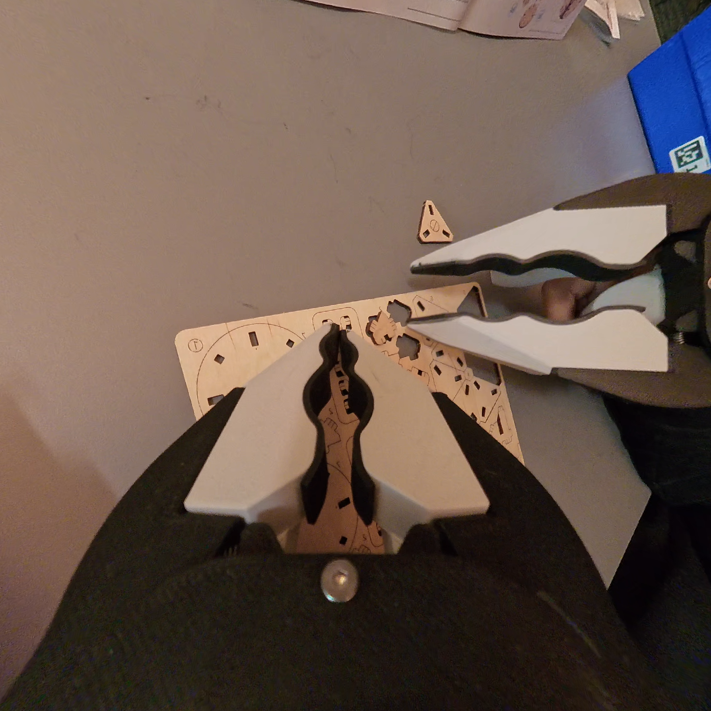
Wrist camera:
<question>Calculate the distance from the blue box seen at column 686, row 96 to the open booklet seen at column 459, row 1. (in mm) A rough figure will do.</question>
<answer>~370 mm</answer>
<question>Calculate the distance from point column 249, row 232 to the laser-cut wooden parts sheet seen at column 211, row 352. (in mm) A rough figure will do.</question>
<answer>~57 mm</answer>
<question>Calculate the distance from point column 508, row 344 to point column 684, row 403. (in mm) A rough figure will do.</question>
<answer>~66 mm</answer>
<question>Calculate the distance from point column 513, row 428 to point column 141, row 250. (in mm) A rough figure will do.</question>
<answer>~232 mm</answer>
